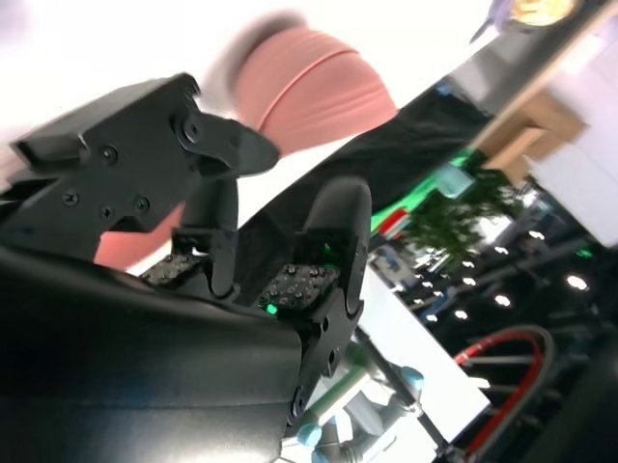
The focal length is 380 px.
Prompt: i need the depth for the surface at (288, 56)
Use meters.
Response: Approximately 0.27m.

Prompt: quick q: the surface at (588, 389) under 1.9m from the cam? Reply YES or NO.
Response: NO.

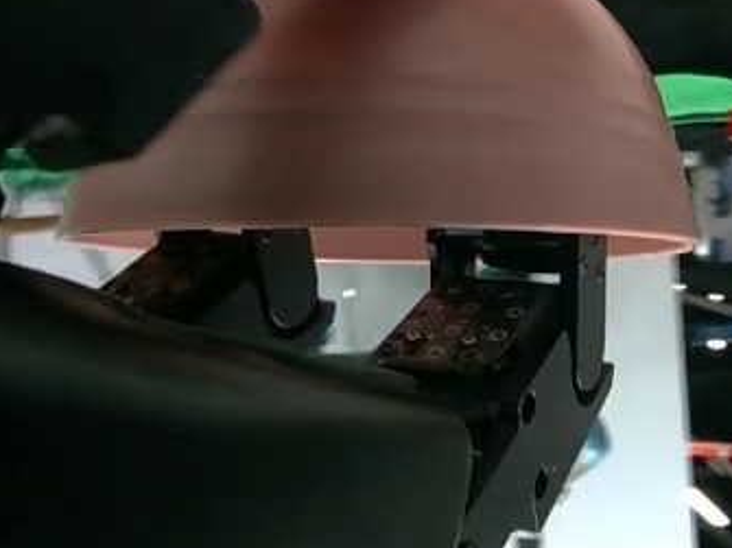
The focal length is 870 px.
Prompt: i need the depth for the surface at (656, 376)
Use meters.
Response: Approximately 2.05m.

Prompt: quick q: the surface at (647, 505) under 3m from the cam? Reply YES or NO.
Response: YES.

